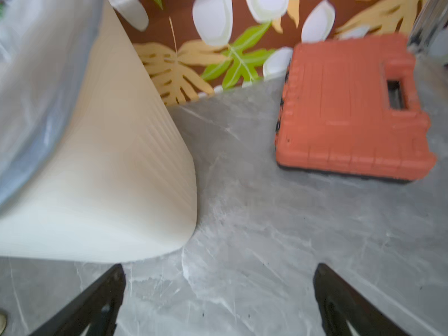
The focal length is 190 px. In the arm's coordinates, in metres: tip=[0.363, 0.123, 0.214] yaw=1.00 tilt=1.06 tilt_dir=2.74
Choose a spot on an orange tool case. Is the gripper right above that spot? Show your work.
Orange tool case: pixel (354, 124)
Spot straight below the gripper: (261, 289)
Gap right in the picture ≈ 0.165 m
Gap up in the picture ≈ 0.191 m
Picture right, in the arm's axes = (cos(yaw), sin(yaw)) = (cos(1.00), sin(1.00)) = (0.540, 0.841)
Picture up, in the arm's axes = (-sin(yaw), cos(yaw)) = (-0.841, 0.540)
Move = gap right × picture right + gap up × picture up = 0.165 × (0.540, 0.841) + 0.191 × (-0.841, 0.540) = (-0.072, 0.242) m
Goal = tip + move = (0.363, 0.123) + (-0.072, 0.242) = (0.291, 0.365) m
Distance to move = √((-0.072)² + 0.242²) = 0.252 m
Lined up (within 0.02 m)? 0.252 ≥ 0.02, so no
